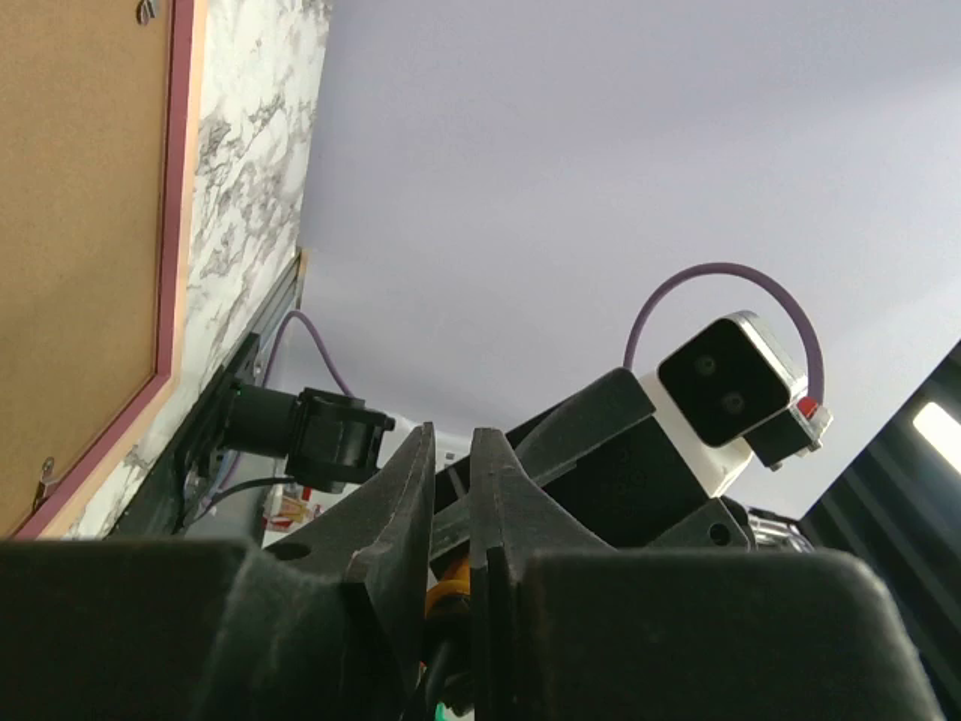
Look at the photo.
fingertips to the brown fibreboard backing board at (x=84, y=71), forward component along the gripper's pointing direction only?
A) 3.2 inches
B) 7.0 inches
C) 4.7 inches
C
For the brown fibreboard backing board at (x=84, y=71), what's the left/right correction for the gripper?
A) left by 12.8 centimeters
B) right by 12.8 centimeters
A
